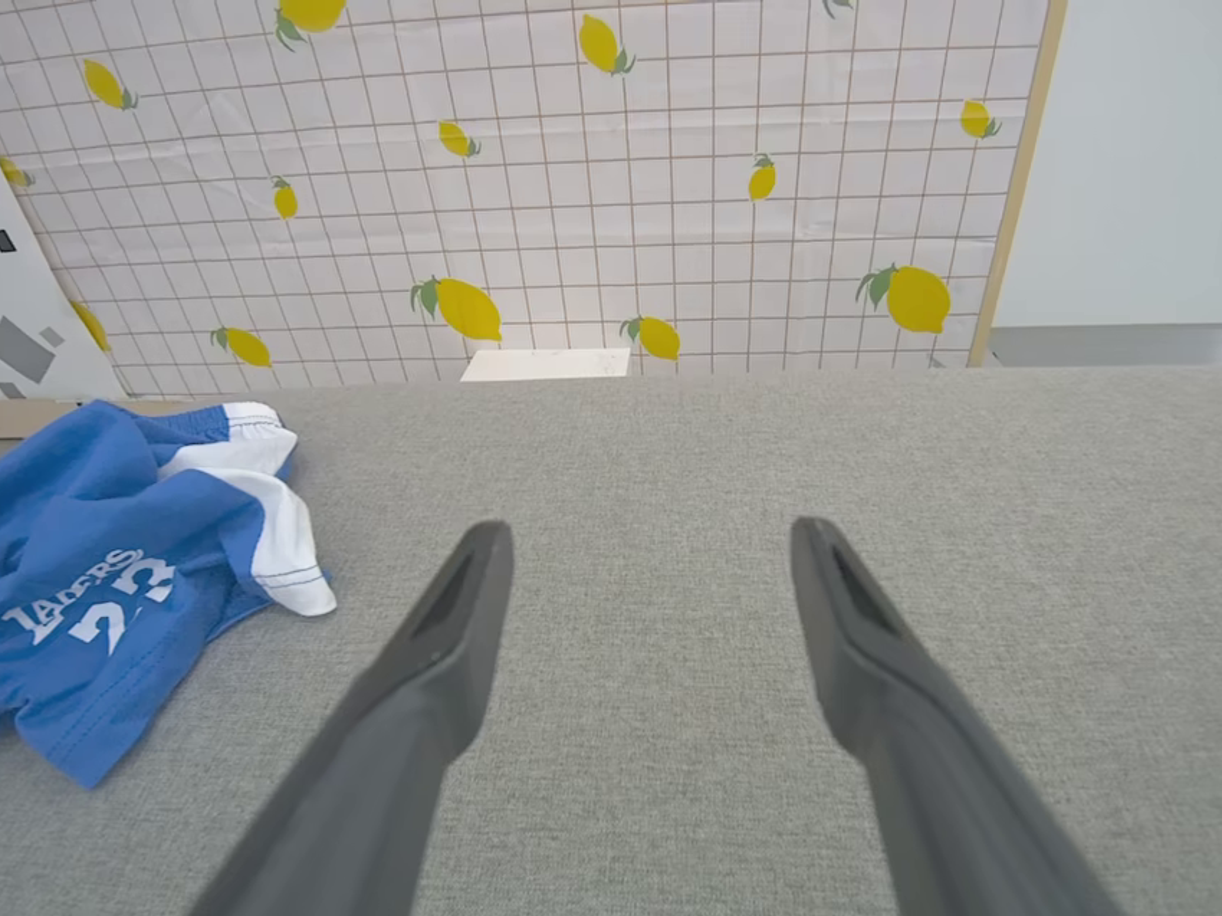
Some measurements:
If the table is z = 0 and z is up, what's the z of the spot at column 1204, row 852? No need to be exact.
0.00 m

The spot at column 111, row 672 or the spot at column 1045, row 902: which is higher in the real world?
the spot at column 1045, row 902

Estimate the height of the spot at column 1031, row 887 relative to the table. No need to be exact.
0.15 m

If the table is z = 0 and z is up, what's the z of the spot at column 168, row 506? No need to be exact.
0.06 m

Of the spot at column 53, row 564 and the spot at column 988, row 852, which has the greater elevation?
the spot at column 988, row 852

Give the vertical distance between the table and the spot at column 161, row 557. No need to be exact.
0.03 m

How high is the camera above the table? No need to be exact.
0.21 m

